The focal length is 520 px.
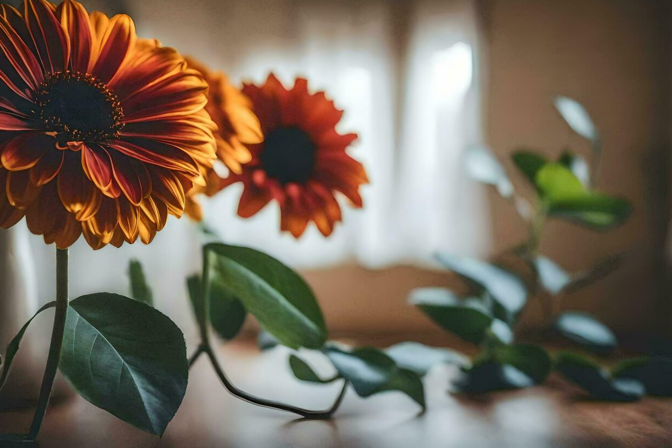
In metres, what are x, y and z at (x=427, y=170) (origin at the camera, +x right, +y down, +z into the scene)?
(0.20, -0.12, 1.17)

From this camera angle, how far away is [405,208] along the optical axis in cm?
118

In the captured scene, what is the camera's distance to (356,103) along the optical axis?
116 cm

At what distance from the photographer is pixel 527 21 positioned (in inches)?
45.9

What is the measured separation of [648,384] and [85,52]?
63cm

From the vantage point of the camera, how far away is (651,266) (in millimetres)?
1116

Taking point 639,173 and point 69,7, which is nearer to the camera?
point 69,7

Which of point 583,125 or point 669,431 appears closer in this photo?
point 669,431

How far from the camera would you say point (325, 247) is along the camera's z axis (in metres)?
1.17

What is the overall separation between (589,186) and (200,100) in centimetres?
68

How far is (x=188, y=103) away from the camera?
1.09ft

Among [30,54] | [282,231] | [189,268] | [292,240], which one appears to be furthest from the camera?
[292,240]

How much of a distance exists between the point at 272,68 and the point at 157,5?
0.85 feet

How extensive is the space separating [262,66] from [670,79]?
867 millimetres

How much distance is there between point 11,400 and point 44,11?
318 mm

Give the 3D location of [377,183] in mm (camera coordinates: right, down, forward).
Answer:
(95, -92, 1186)

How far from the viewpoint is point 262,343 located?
0.51 metres

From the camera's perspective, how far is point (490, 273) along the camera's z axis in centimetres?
62

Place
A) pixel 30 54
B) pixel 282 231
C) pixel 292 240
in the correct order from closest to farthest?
1. pixel 30 54
2. pixel 282 231
3. pixel 292 240

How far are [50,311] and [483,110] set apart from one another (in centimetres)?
100

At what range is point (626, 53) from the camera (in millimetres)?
1138

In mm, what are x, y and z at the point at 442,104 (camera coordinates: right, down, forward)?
(239, -267, 1165)

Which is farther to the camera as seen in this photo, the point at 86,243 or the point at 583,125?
the point at 583,125
